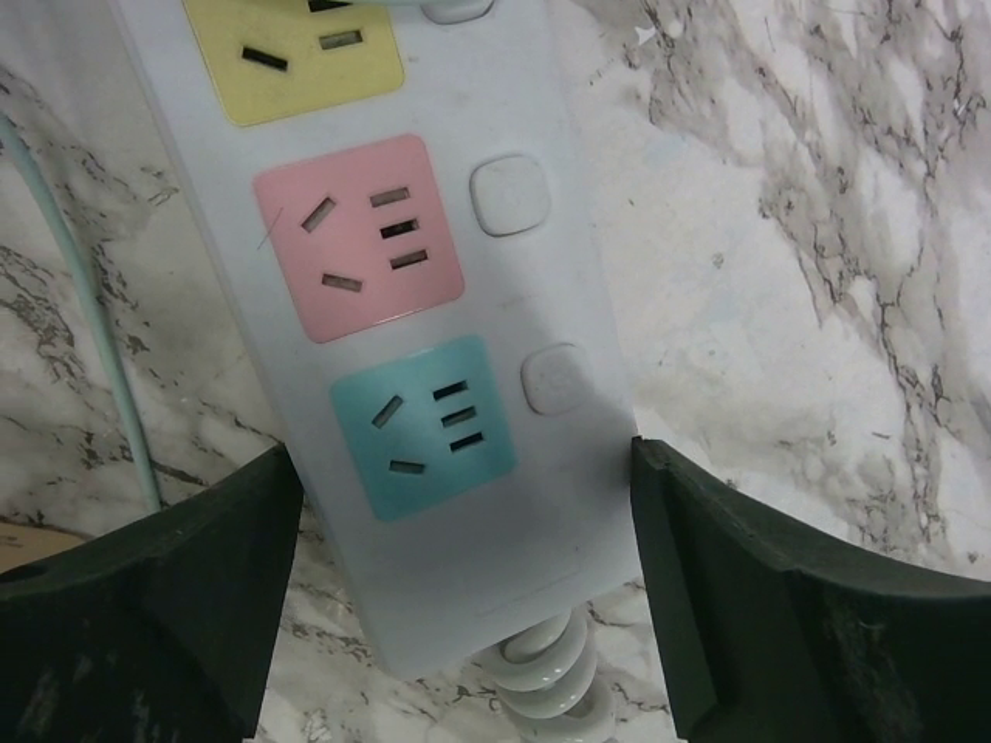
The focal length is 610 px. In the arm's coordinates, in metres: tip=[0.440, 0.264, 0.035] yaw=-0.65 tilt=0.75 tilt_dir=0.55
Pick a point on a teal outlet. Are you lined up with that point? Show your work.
Teal outlet: pixel (421, 426)
Spot straight below the gripper: (476, 455)
Error right in the image ≈ -0.015 m
Error up in the image ≈ 0.012 m
Image right, in the arm's axes = (cos(yaw), sin(yaw)) = (cos(-0.65), sin(-0.65)) = (0.796, -0.605)
Image up, in the arm's axes = (-sin(yaw), cos(yaw)) = (0.605, 0.796)
Move = error right × image right + error up × image up = -0.015 × (0.796, -0.605) + 0.012 × (0.605, 0.796) = (-0.005, 0.019) m
Goal = tip + move = (0.440, 0.264) + (-0.005, 0.019) = (0.435, 0.283) m
Distance to move = √((-0.005)² + 0.019²) = 0.01965 m
Lined up (within 0.02 m)? 0.01965 < 0.02, so yes
